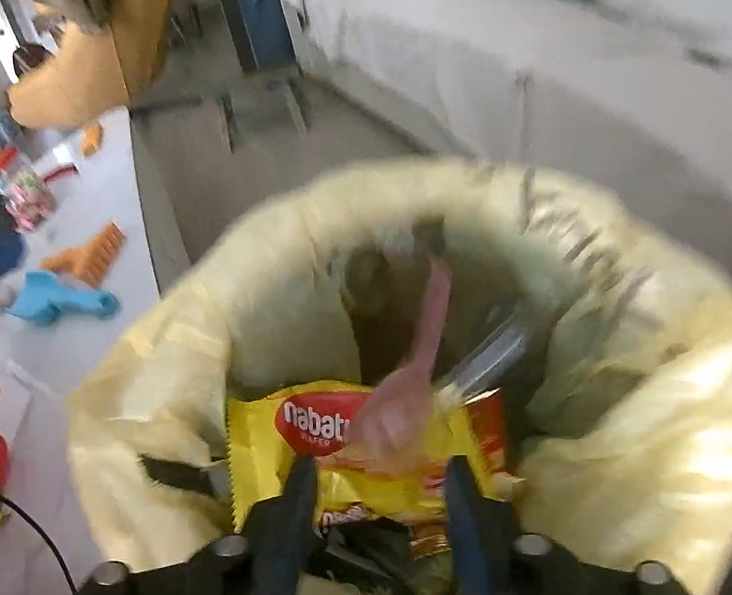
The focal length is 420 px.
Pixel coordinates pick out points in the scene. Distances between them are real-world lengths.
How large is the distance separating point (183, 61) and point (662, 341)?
10.593 feet

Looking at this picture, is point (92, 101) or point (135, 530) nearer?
point (135, 530)

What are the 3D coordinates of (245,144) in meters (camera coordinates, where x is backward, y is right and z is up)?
(-1.303, -0.404, 0.526)

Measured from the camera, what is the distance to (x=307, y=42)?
1.323 meters

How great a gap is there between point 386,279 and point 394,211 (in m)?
0.035

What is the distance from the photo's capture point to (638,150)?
442mm

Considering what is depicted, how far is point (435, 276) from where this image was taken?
198mm

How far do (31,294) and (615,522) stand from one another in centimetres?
53.4

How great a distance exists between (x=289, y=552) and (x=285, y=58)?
188.0cm

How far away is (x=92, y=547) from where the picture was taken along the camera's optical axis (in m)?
0.215

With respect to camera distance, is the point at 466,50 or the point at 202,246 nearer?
the point at 466,50

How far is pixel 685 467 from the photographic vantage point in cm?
8.3

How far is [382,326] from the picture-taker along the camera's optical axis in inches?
8.38

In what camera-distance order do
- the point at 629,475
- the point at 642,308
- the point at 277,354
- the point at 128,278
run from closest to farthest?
the point at 629,475, the point at 642,308, the point at 277,354, the point at 128,278

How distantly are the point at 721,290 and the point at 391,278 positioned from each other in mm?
149

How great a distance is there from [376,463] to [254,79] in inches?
53.81

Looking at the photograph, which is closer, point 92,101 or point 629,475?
point 629,475

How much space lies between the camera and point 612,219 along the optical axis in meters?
0.154

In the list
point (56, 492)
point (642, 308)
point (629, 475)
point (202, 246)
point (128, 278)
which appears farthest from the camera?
point (202, 246)

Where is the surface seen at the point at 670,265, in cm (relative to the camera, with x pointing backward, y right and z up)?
(-12.6, 11.4, 1.7)

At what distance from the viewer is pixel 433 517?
135mm

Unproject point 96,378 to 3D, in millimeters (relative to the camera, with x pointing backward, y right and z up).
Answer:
(-141, -110, -29)

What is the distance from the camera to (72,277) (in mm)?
379
